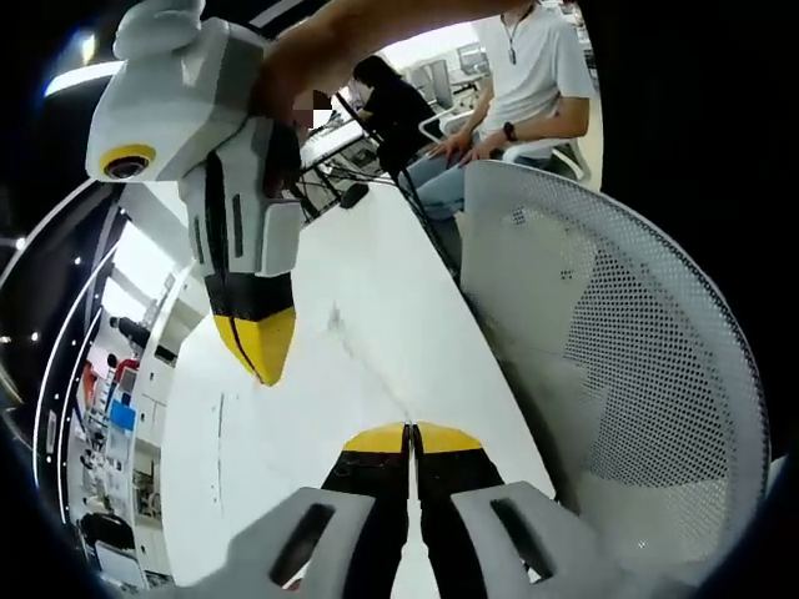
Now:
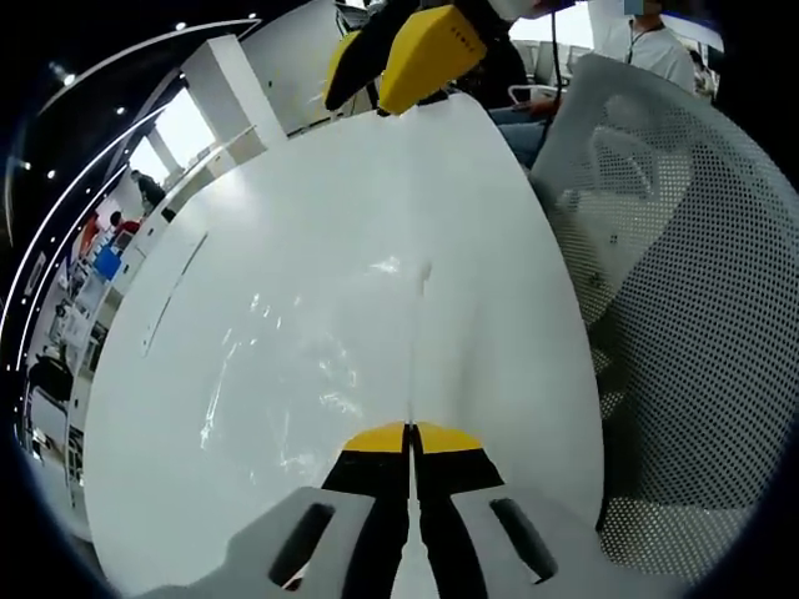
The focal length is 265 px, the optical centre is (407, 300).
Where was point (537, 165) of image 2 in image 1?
[463, 276]
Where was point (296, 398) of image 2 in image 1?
hidden
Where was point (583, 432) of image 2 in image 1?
[539, 489]
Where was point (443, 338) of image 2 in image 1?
hidden
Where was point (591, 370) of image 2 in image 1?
[535, 451]
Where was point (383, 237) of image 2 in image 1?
[370, 393]
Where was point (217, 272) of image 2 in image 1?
[254, 437]
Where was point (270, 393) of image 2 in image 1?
hidden
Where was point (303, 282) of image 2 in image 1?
[330, 441]
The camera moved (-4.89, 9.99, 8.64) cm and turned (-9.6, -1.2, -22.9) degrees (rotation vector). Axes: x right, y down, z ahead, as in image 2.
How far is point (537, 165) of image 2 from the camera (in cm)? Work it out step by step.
Match in image 1: (463, 276)
Lens distortion: too large to triangulate
Depth ≈ 24.5 cm
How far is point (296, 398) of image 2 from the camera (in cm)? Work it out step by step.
Match in image 1: hidden, so can't triangulate
Depth ≈ 17.6 cm
